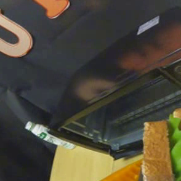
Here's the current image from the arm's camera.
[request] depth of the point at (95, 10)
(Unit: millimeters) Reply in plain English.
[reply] The camera sees the point at (95, 10) at a depth of 671mm.
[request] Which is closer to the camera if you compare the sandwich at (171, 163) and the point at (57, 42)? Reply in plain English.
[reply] Of the sandwich at (171, 163) and the point at (57, 42), the one in front from the camera's view is the sandwich at (171, 163).
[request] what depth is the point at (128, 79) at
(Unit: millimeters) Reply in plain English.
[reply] The range from the camera to the point at (128, 79) is 244mm.
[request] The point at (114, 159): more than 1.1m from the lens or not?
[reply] no
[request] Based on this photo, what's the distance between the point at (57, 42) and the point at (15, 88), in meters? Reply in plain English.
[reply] The point at (57, 42) and the point at (15, 88) are 0.555m apart.
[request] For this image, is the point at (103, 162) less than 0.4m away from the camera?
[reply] no
